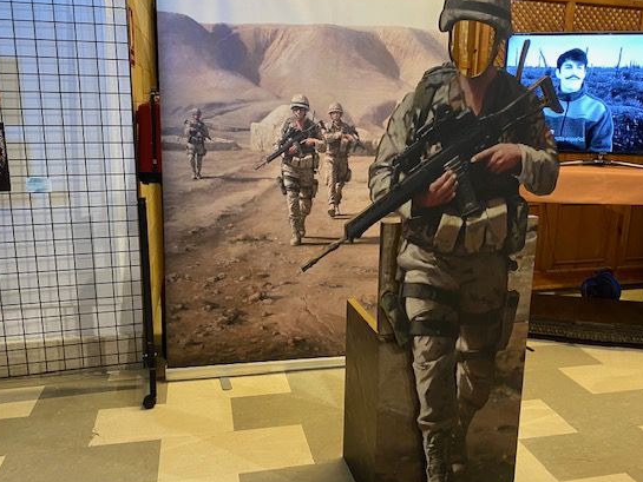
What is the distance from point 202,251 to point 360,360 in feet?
3.50

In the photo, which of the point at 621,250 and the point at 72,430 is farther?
the point at 621,250

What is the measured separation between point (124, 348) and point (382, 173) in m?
1.76

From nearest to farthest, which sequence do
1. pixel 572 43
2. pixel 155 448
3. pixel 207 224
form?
pixel 155 448 → pixel 207 224 → pixel 572 43

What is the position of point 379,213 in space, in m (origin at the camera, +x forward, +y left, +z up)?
(1.87, -0.19, 0.09)

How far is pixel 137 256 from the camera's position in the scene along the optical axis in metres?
2.81

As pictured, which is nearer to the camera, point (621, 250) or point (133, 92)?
point (133, 92)

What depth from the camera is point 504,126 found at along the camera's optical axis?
1.74m

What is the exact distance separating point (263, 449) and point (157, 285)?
140cm

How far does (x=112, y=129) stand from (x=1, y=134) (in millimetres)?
461

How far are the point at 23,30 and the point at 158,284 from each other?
1482 millimetres

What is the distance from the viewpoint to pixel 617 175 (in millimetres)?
3044

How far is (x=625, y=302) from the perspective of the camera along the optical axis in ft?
12.5

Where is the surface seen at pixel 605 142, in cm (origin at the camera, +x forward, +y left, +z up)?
(331, -163, 57)

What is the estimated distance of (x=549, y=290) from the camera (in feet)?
13.8

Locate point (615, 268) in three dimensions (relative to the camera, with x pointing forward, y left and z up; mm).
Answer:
(4372, -2211, -203)

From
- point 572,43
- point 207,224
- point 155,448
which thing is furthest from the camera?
point 572,43

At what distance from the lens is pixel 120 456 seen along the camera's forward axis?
2.21m

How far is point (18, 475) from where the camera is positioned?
209 cm

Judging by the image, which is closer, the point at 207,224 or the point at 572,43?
the point at 207,224

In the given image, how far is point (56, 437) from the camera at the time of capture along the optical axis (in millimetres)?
2330

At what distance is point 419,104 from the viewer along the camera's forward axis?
5.79 ft

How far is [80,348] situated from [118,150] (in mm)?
980
